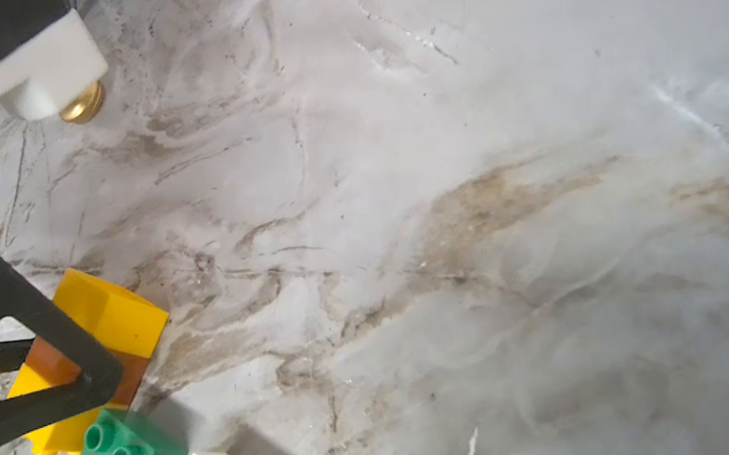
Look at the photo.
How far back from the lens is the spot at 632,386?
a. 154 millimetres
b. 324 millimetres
a.
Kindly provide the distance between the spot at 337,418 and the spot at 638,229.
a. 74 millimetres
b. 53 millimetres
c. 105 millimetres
c.
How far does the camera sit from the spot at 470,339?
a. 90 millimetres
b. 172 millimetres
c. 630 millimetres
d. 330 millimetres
b.
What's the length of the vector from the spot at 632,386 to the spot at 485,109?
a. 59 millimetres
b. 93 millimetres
b.
